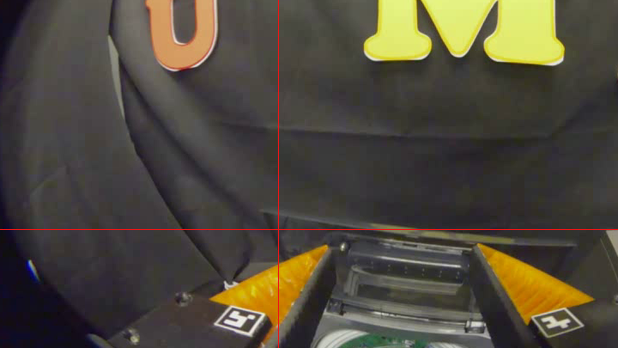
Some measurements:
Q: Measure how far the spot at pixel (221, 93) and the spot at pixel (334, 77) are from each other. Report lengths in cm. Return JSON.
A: {"estimate_cm": 29.4}
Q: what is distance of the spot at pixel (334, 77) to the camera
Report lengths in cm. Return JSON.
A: {"estimate_cm": 50.3}
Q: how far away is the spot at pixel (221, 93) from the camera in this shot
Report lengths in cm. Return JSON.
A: {"estimate_cm": 63.6}
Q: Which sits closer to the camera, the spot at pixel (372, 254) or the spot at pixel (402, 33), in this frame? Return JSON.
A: {"estimate": "spot at pixel (372, 254)"}
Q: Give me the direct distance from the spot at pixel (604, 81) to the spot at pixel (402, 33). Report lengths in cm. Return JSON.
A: {"estimate_cm": 43.4}
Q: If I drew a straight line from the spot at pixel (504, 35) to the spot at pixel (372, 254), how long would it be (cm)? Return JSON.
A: {"estimate_cm": 42.8}
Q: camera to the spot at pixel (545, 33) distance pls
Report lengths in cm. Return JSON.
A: {"estimate_cm": 28.1}
